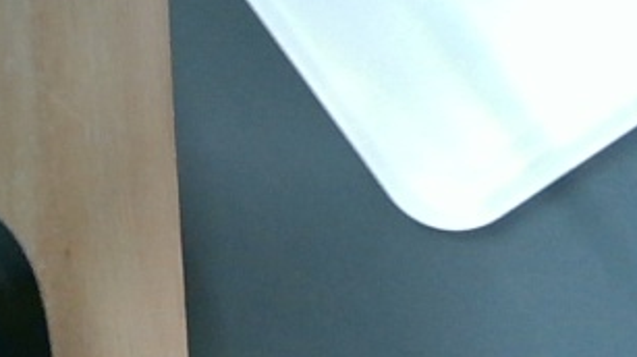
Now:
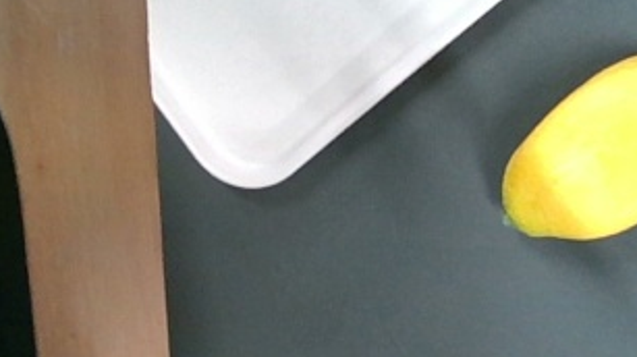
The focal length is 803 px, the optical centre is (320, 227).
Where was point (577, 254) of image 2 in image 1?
out of view
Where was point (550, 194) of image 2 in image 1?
out of view
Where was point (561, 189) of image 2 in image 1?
out of view
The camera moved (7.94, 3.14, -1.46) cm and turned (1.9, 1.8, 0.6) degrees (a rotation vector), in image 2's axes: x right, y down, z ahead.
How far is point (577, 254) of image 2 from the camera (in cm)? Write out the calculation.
Match in image 1: out of view, so can't triangulate
Estimated depth ≈ 33.9 cm
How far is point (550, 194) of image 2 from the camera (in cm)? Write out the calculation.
Match in image 1: out of view, so can't triangulate
Estimated depth ≈ 30.0 cm
